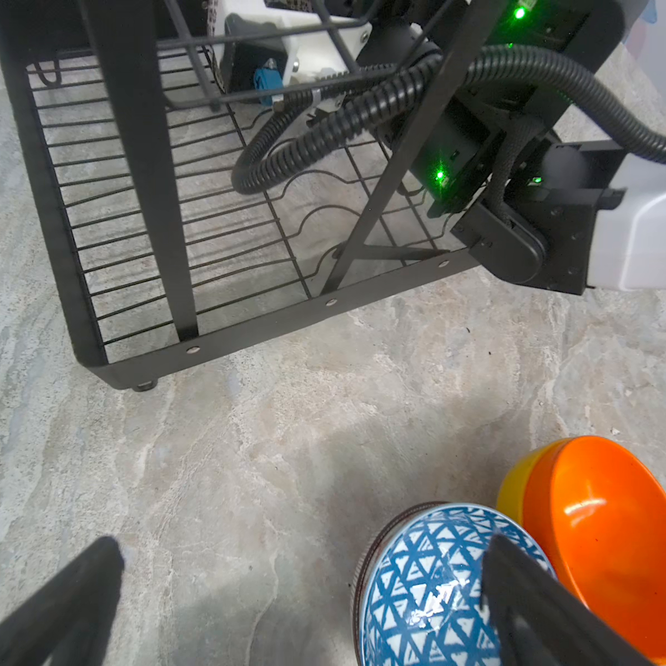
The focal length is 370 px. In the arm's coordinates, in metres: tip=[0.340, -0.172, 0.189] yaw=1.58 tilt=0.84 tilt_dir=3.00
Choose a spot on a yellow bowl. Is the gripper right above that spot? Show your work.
Yellow bowl: pixel (513, 489)
Spot straight below the gripper: (256, 515)
Error right in the picture ≈ 0.169 m
Error up in the picture ≈ 0.014 m
Picture right, in the arm's axes = (cos(yaw), sin(yaw)) = (cos(1.58), sin(1.58)) = (-0.009, 1.000)
Picture up, in the arm's axes = (-sin(yaw), cos(yaw)) = (-1.000, -0.009)
Move = error right × picture right + error up × picture up = 0.169 × (-0.009, 1.000) + 0.014 × (-1.000, -0.009) = (-0.016, 0.169) m
Goal = tip + move = (0.340, -0.172) + (-0.016, 0.169) = (0.324, -0.003) m
Distance to move = √((-0.016)² + 0.169²) = 0.170 m
Lined up (within 0.02 m)? 0.170 ≥ 0.02, so no
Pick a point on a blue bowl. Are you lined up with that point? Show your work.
Blue bowl: pixel (424, 620)
Spot straight below the gripper: (256, 515)
Error right in the picture ≈ 0.075 m
Error up in the picture ≈ -0.040 m
Picture right, in the arm's axes = (cos(yaw), sin(yaw)) = (cos(1.58), sin(1.58)) = (-0.009, 1.000)
Picture up, in the arm's axes = (-sin(yaw), cos(yaw)) = (-1.000, -0.009)
Move = error right × picture right + error up × picture up = 0.075 × (-0.009, 1.000) + (-0.040) × (-1.000, -0.009) = (0.039, 0.075) m
Goal = tip + move = (0.340, -0.172) + (0.039, 0.075) = (0.379, -0.097) m
Distance to move = √(0.039² + 0.075²) = 0.085 m
Lined up (within 0.02 m)? 0.085 ≥ 0.02, so no
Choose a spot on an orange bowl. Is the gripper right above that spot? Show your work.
Orange bowl: pixel (601, 519)
Spot straight below the gripper: (256, 515)
Error right in the picture ≈ 0.236 m
Error up in the picture ≈ -0.004 m
Picture right, in the arm's axes = (cos(yaw), sin(yaw)) = (cos(1.58), sin(1.58)) = (-0.009, 1.000)
Picture up, in the arm's axes = (-sin(yaw), cos(yaw)) = (-1.000, -0.009)
Move = error right × picture right + error up × picture up = 0.236 × (-0.009, 1.000) + (-0.004) × (-1.000, -0.009) = (0.002, 0.236) m
Goal = tip + move = (0.340, -0.172) + (0.002, 0.236) = (0.342, 0.064) m
Distance to move = √(0.002² + 0.236²) = 0.236 m
Lined up (within 0.02 m)? 0.236 ≥ 0.02, so no
